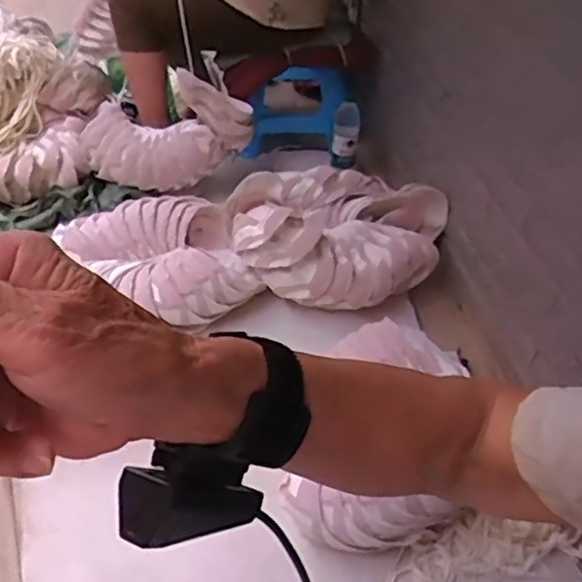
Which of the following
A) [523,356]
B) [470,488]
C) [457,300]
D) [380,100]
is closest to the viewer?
[470,488]

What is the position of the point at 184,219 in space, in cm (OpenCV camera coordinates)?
(-22.8, -15.3, 136.8)

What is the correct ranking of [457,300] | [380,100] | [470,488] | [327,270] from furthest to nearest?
[380,100], [457,300], [327,270], [470,488]

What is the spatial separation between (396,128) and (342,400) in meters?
1.303

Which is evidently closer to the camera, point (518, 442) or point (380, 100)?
point (518, 442)

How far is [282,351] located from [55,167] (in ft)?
4.722

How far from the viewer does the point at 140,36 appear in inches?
61.07

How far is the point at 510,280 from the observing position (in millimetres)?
1120

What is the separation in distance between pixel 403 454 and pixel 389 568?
2.201 feet

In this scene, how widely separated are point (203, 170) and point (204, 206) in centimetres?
14.8

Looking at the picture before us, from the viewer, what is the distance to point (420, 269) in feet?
4.251

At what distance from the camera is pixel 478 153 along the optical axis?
1189 mm

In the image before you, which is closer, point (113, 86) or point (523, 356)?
point (523, 356)

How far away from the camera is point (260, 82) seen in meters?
1.801

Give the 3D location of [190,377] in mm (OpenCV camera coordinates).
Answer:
(-36, 31, 235)

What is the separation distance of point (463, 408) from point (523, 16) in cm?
93.7

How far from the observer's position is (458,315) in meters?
1.407

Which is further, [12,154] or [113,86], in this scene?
[113,86]

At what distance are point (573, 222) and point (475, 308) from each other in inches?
15.21

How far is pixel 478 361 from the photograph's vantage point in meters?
1.264

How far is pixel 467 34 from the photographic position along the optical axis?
1.295 metres

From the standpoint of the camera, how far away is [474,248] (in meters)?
1.290

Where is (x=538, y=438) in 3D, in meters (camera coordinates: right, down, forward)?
(0.121, 0.072, 0.320)
